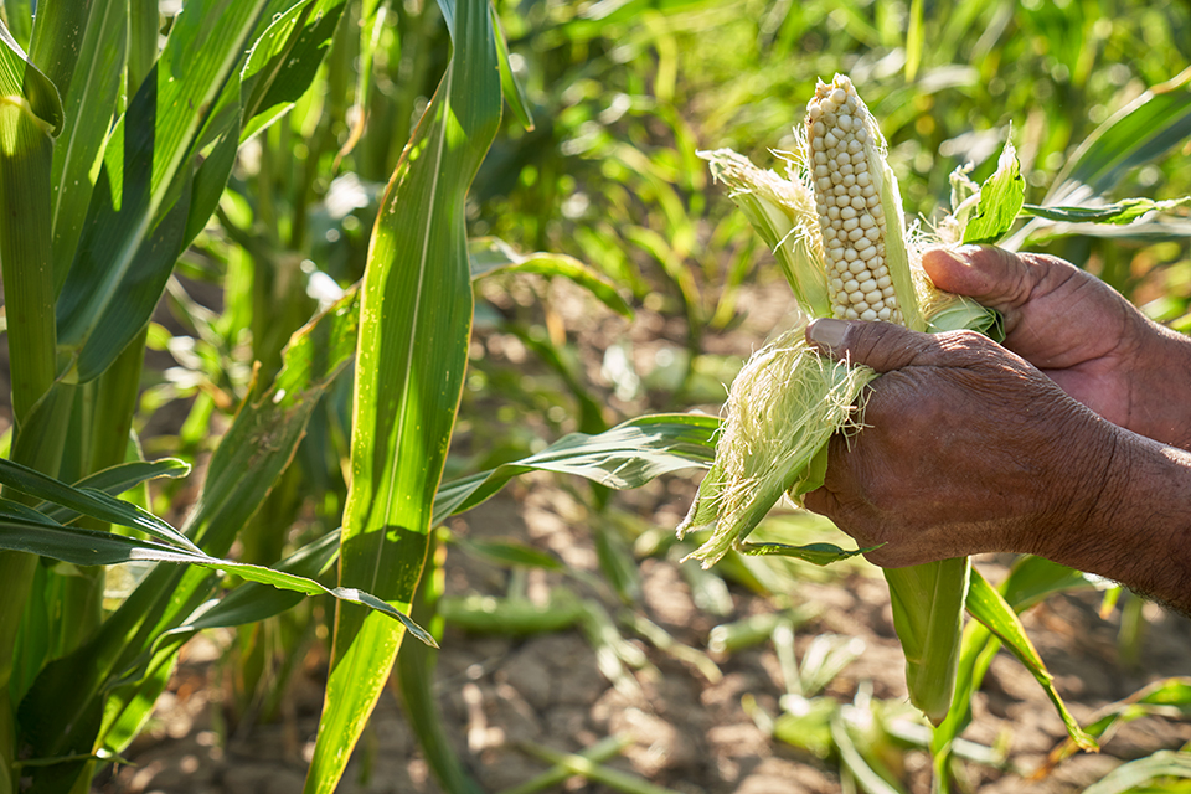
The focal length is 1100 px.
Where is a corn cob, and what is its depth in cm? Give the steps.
Position in the image: (819, 387)
Edge pixels: (819, 84), (933, 720)
Apparent size = sqrt((933 - 819)**2 + (720 - 84)**2) = 646 px
Physical size ~ 26.0 cm
Distance = focal length * physical size / apparent size = 1100 * 26.0 / 646 = 44.3 cm
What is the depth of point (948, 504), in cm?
42.8
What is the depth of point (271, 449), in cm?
50.1
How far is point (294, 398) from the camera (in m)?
0.505
